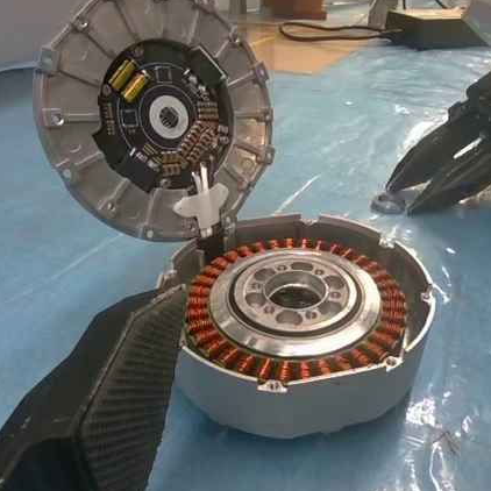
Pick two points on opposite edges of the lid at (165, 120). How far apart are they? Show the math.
True span ≈ 8.7 cm
Edges: (66, 21), (244, 199)
Span in the image = √((244 - 66)² + (199 - 21)²) = 252 px
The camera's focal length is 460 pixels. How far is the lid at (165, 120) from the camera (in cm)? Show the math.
Depth = focal length · true span / span in the image = 460 · 8.7 / 252 = 15.9 cm
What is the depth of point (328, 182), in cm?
31.6
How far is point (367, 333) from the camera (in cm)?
14.7
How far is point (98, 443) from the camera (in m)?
0.062
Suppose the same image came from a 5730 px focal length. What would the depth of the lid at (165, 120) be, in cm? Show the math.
Depth = focal length · true span / span in the image = 5730 · 8.7 / 252 = 197.8 cm
